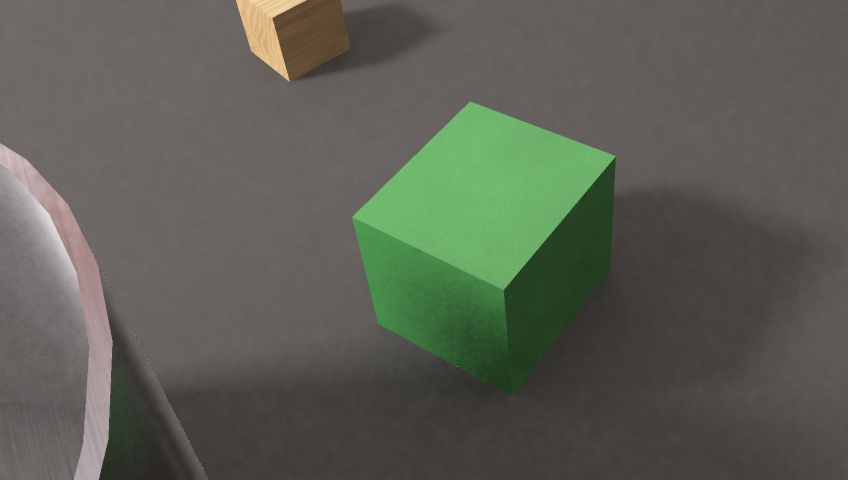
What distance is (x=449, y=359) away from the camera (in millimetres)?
226

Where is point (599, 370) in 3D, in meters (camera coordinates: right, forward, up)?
(0.042, 0.221, -0.031)

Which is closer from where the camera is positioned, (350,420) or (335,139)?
(350,420)

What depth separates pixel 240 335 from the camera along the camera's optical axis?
241 mm

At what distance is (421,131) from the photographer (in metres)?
0.287

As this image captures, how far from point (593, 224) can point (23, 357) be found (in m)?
0.135

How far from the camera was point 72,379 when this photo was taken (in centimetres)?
21.1

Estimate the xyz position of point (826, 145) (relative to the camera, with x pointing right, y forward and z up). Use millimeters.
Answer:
(114, 263, 27)

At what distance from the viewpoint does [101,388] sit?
0.115m

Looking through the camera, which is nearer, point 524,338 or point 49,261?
point 49,261

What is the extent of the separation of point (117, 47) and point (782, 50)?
23.0cm

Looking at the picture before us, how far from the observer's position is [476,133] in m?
0.224

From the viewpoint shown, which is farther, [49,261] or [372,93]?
[372,93]

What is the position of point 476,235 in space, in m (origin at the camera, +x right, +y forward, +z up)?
(0.011, 0.201, 0.001)

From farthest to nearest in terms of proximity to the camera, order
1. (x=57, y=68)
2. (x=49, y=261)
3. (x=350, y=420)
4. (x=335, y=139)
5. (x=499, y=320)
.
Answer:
(x=57, y=68) > (x=335, y=139) > (x=350, y=420) > (x=499, y=320) > (x=49, y=261)

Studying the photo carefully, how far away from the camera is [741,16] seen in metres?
0.309

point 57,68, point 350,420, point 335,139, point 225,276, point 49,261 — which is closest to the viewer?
point 49,261

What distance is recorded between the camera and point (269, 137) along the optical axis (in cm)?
29.4

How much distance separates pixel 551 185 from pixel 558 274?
0.021 metres

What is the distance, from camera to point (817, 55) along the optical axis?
29.1 centimetres

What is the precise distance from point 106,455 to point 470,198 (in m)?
0.116

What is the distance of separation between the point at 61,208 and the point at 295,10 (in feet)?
0.573

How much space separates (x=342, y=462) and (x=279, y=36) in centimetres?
14.8
